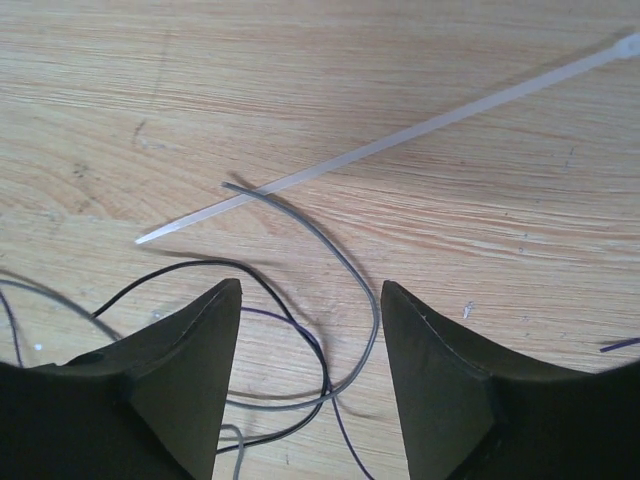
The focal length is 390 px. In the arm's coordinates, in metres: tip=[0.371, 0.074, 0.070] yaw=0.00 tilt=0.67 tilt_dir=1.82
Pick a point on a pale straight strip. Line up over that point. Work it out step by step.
Pale straight strip: at (581, 65)
Where the gripper would land: (331, 254)
Offset right in the image ≈ 0.105 m
Offset up in the image ≈ 0.087 m
Image right, in the arm's axes = (cos(yaw), sin(yaw)) = (cos(0.00), sin(0.00)) = (1.000, 0.000)
Image up, in the arm's axes = (-sin(yaw), cos(yaw)) = (0.000, 1.000)
Move = offset right × image right + offset up × image up = 0.105 × (1.000, 0.000) + 0.087 × (0.000, 1.000) = (0.105, 0.087) m
New position = tip + move = (0.371, 0.074) + (0.105, 0.087) = (0.476, 0.161) m
Distance to move = √(0.105² + 0.087²) = 0.136 m
Lined up already (within 0.02 m)? 0.136 ≥ 0.02, so no
